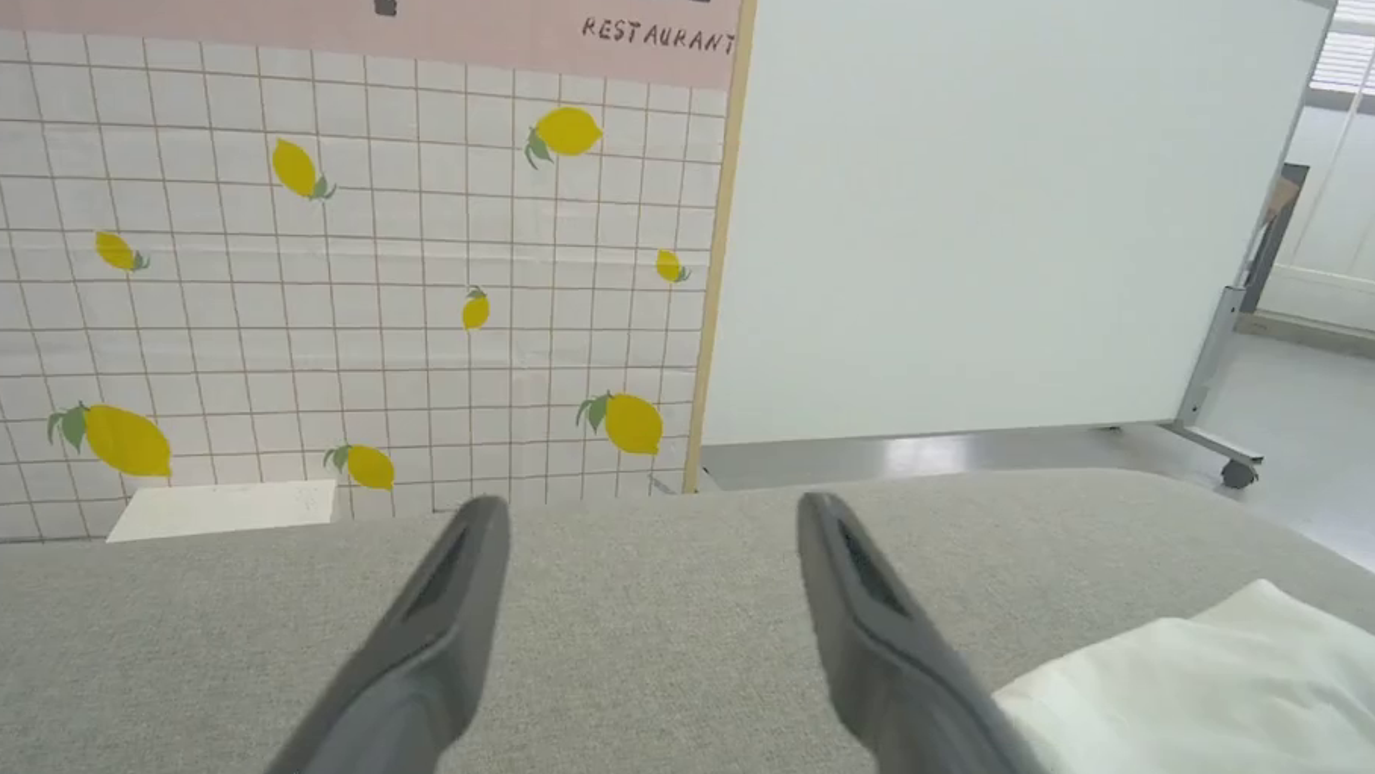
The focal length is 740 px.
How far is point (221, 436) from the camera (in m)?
0.871
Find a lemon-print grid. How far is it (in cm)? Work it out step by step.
Pixel: (280, 338)
Opposite edges: (182, 483), (192, 42)
Apparent span = √((192 − 182)² + (483 − 42)²) = 441 px
True span ≈ 47.5 cm
Distance from the camera = focal length × true span ÷ apparent span = 740 × 47.5 ÷ 441 = 79.7 cm
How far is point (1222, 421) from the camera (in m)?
1.822
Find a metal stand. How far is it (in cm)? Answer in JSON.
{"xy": [1242, 464], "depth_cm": 136.9}
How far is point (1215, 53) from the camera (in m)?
1.182
